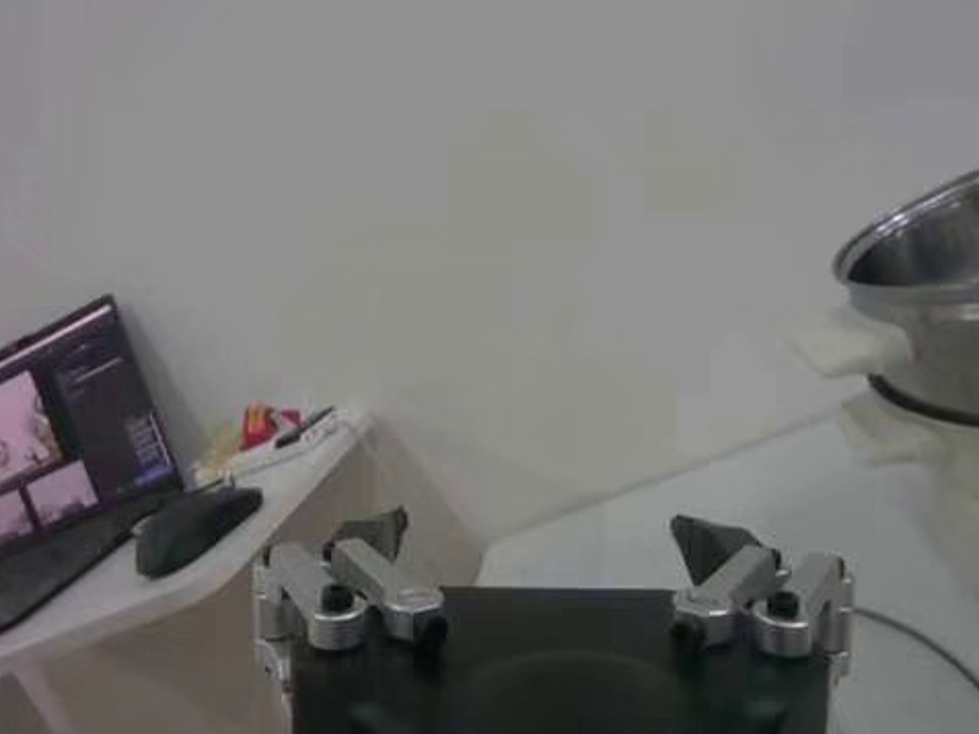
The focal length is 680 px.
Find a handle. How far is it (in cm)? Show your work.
Pixel: (848, 344)
Edge pixels: (790, 341), (908, 341)
Apparent size = 908 − 790 = 118 px
Actual size ≈ 7.0 cm
Depth = focal length × actual size / apparent size = 680 × 7.0 / 118 = 40.3 cm
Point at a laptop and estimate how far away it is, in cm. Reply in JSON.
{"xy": [40, 428], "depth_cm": 83.2}
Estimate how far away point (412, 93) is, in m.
0.694
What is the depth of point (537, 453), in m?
0.770
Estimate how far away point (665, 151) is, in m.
0.670
